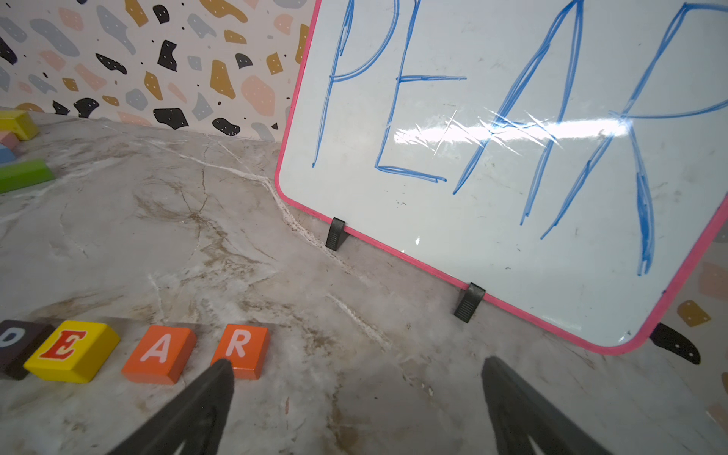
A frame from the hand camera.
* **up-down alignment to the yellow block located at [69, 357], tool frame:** down by 0.05 m
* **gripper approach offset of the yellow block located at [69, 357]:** 0.04 m
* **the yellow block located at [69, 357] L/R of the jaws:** left
